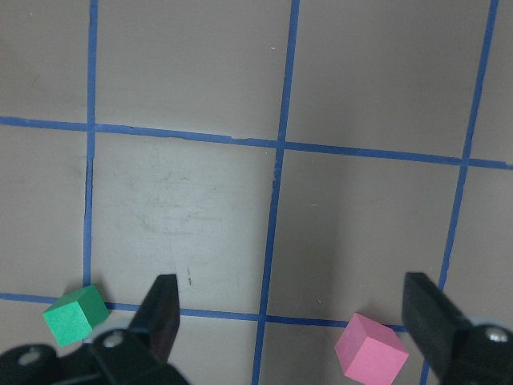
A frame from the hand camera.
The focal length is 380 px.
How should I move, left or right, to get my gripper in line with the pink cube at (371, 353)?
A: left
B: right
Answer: B
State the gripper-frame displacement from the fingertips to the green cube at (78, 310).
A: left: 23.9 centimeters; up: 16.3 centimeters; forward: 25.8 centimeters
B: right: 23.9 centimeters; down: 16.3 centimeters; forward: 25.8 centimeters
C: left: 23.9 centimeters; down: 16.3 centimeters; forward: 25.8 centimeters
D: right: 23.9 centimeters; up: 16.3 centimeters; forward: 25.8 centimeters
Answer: C
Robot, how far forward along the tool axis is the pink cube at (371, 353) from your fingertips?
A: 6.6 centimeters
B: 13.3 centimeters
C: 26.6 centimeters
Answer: C
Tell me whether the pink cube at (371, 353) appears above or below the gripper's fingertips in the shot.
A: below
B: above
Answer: A
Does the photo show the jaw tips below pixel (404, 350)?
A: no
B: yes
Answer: A
